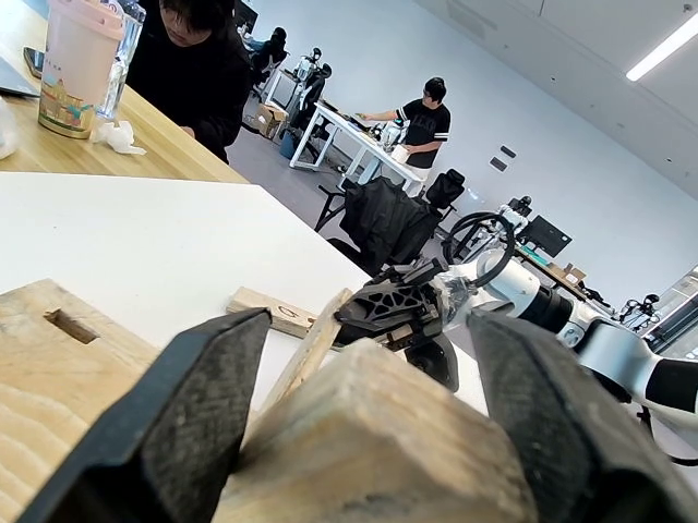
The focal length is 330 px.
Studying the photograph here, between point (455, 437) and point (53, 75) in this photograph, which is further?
point (53, 75)

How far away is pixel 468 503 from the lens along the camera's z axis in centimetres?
6.3

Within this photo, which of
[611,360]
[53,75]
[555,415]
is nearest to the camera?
[555,415]

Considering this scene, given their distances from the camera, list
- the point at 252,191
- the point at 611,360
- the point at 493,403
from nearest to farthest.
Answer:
1. the point at 493,403
2. the point at 611,360
3. the point at 252,191

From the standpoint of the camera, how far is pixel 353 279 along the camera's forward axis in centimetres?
64.0

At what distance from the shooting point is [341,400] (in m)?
0.067

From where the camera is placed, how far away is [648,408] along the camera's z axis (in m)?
0.313

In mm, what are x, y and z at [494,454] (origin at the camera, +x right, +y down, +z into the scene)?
(27, 34, 67)

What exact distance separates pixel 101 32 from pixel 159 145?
0.601ft

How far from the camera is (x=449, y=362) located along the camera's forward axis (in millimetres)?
284

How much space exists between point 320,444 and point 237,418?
0.081 ft

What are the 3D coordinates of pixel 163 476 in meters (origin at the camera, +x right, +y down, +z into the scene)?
(-0.031, 0.030, 0.053)

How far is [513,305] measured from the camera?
1.159ft

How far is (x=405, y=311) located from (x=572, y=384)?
0.628ft

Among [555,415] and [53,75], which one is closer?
[555,415]

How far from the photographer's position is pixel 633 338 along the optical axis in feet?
1.097

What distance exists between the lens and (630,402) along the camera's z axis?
33.5cm

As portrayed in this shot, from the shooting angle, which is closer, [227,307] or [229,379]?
[229,379]

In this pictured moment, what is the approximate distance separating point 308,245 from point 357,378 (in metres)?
0.574

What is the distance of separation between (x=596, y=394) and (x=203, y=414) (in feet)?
0.233

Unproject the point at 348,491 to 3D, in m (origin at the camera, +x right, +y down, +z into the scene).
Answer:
(-0.002, 0.039, 0.063)

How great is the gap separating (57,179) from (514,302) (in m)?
0.526

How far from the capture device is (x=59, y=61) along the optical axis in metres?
0.444
